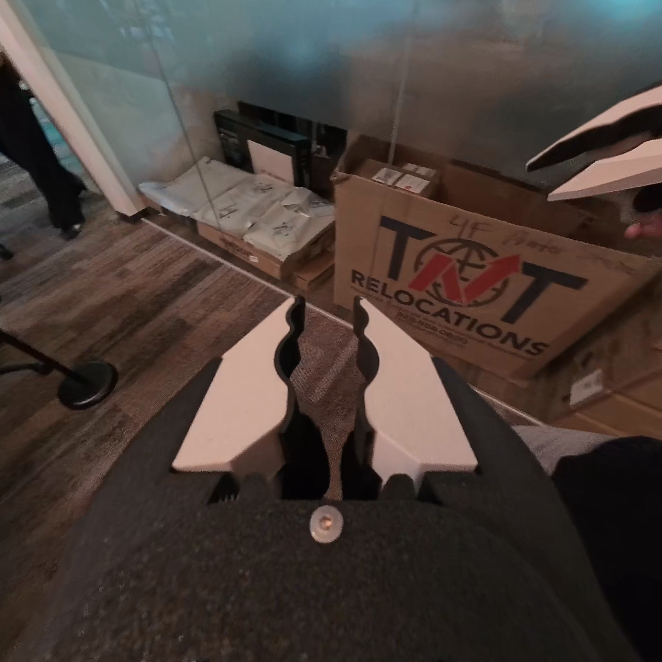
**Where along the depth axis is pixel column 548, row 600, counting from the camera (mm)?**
Somewhere near 42 mm.

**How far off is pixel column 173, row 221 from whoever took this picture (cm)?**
Approximately 206.3 cm.

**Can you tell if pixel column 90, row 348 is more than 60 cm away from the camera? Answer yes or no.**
yes

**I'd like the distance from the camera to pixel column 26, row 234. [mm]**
1984 mm.

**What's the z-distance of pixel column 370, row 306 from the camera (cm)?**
Depth: 12.3 cm.

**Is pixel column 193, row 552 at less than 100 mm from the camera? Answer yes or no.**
yes

